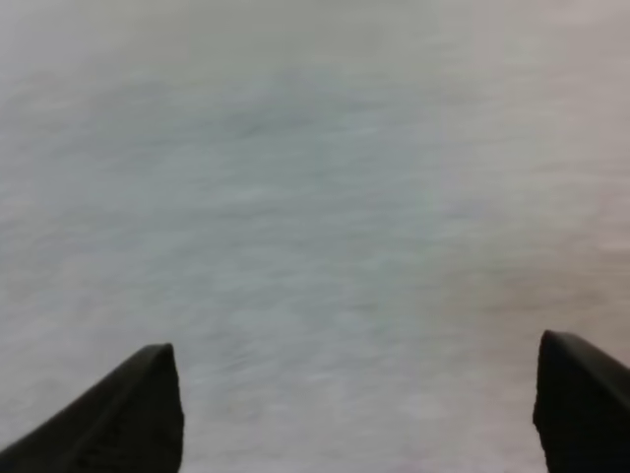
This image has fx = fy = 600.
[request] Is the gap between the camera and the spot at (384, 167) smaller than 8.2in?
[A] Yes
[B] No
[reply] B
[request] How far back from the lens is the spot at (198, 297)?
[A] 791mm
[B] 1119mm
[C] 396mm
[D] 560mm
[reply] C
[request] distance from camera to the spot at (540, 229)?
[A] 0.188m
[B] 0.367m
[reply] B
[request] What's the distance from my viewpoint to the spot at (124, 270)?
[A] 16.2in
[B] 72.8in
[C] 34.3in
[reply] A
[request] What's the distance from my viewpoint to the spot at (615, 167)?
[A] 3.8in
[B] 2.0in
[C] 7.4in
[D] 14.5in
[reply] D
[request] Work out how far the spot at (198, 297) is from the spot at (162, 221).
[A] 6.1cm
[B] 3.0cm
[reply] A
